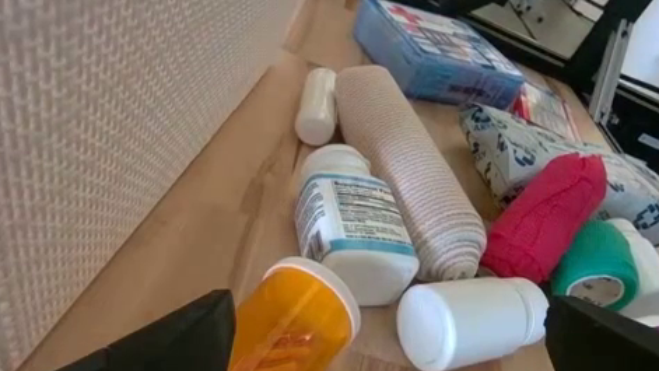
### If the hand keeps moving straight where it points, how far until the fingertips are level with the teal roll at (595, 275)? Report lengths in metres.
0.149 metres

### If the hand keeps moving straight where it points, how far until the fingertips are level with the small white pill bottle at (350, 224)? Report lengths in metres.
0.107 metres

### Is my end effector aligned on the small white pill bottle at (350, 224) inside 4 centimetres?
yes

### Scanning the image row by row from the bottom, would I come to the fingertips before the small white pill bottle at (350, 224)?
yes

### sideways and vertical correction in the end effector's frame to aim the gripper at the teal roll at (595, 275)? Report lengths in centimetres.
13.7 centimetres to the right, 6.2 centimetres down

